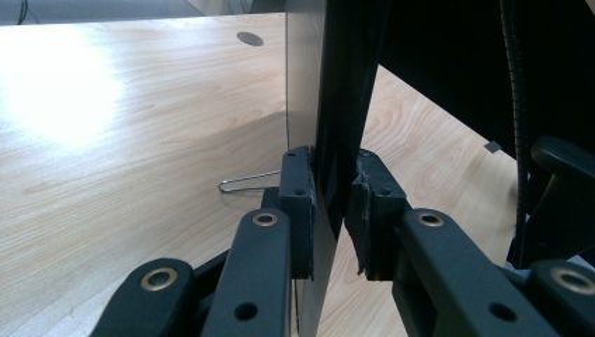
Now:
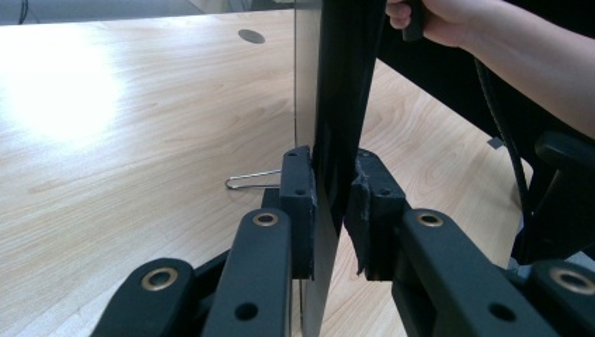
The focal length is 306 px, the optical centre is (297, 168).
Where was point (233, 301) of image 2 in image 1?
on the gripper
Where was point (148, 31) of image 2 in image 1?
[146, 33]
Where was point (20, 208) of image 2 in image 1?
[14, 209]
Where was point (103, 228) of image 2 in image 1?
[98, 229]
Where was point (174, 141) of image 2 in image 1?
[171, 142]
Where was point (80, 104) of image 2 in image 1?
[77, 105]
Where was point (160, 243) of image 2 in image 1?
[155, 245]
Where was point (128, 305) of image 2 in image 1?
on the gripper
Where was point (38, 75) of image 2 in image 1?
[35, 75]
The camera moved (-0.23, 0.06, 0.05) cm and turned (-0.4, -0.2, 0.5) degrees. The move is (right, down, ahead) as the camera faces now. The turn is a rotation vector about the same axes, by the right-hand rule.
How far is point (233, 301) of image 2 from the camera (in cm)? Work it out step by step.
Match in image 1: it moves with the camera, so can't triangulate
Depth by eye ≈ 5.1 cm
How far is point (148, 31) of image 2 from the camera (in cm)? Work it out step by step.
Match in image 1: (146, 33)
Lens distortion: small
Corrected for the turn = (146, 33) rotated by (0.4, 0.2, -0.5) degrees = (146, 32)
Parallax in x = 146 - 148 = -2 px, too small to triangulate
Depth by eye ≈ 44.4 cm
